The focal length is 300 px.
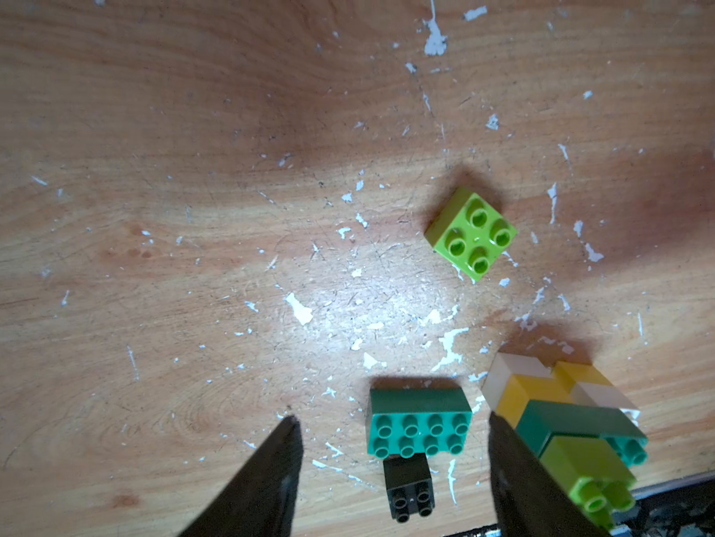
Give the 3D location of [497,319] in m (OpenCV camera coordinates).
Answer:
(0.089, 0.030, 0.183)

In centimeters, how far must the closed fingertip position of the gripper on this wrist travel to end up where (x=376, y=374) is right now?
9.9

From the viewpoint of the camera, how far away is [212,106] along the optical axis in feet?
0.44

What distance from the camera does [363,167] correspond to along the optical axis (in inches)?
5.74

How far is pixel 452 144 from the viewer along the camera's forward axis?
0.14 m

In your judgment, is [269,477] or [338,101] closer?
[269,477]

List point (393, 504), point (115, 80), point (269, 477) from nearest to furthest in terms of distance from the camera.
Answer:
point (269, 477) < point (115, 80) < point (393, 504)

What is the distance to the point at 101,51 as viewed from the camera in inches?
4.98

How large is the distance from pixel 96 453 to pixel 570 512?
251mm

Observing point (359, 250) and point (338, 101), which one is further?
point (359, 250)

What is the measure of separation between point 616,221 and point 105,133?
0.853 feet

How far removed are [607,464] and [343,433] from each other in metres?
0.15

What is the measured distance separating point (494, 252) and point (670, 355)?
189 mm

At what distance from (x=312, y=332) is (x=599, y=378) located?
0.19 meters

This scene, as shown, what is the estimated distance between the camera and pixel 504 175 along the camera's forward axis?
0.491ft

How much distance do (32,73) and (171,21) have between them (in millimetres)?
56

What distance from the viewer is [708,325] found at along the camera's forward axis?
0.638ft

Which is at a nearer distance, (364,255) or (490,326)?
(364,255)

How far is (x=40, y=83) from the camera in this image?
0.427 ft

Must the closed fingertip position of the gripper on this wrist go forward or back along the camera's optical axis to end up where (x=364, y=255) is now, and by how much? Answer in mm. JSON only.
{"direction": "forward", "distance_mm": 67}

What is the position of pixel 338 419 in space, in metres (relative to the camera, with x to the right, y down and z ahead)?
(-0.011, 0.093, 0.205)

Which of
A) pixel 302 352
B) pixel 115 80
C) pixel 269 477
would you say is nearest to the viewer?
pixel 269 477

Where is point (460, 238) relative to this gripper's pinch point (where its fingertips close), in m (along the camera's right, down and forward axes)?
(0.038, -0.062, 0.041)

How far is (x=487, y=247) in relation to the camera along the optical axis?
0.14m

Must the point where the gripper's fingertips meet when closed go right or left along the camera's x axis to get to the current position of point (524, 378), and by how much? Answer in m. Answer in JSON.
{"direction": "right", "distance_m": 0.090}

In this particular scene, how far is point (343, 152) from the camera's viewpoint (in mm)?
143

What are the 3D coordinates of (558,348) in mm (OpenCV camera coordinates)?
(139, 51, 194)
